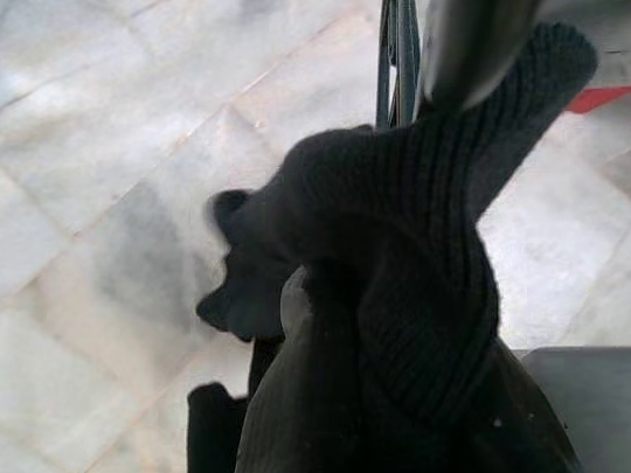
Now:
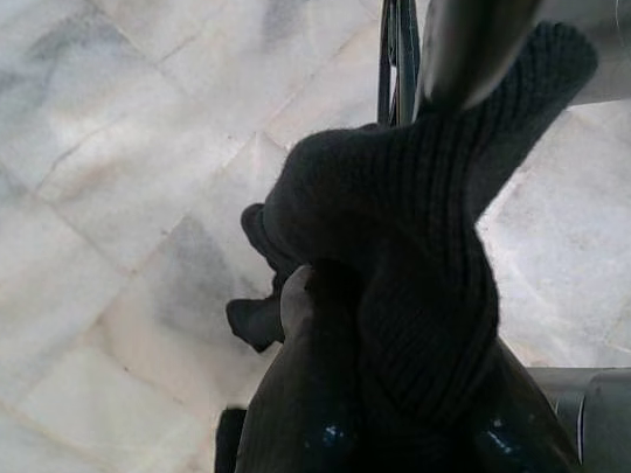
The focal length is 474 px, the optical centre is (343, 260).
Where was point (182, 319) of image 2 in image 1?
[125, 289]
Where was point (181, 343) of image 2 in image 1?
[121, 315]
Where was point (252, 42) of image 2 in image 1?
[230, 12]
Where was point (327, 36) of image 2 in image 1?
[308, 17]
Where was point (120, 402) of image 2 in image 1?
[47, 372]
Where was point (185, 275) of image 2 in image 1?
[133, 243]
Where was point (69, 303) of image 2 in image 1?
[0, 260]
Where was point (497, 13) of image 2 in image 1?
on the gripper
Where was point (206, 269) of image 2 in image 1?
[156, 239]
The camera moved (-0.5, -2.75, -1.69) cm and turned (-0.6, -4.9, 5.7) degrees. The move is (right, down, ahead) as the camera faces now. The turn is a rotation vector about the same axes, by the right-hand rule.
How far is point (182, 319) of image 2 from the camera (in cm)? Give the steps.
Match in image 1: (125, 289)
Lens distortion: small
Corrected for the turn = (125, 289) rotated by (0.6, 4.9, -5.7) degrees = (176, 302)
Shift in y = 302 - 319 = -17 px
Pixels from centre = 302 - 260 = 42 px
Depth = (focal length × move down - pixels from centre × move ahead) / shift = (474 × (-2.75) - 42 × (-1.69)) / (-17) = (-1303.5 - (-70.98)) / (-17) = -1232.52 / (-17) = 72.5 cm
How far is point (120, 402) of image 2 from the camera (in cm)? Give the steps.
Match in image 1: (47, 372)
Lens distortion: small
Corrected for the turn = (47, 372) rotated by (0.6, 4.9, -5.7) degrees = (113, 387)
Shift in y = 387 - 402 = -15 px
Pixels from centre = 387 - 260 = 127 px
Depth = (focal length × move down - pixels from centre × move ahead) / shift = (474 × (-2.75) - 127 × (-1.69)) / (-15) = (-1303.5 - (-214.63)) / (-15) = -1088.87 / (-15) = 72.6 cm
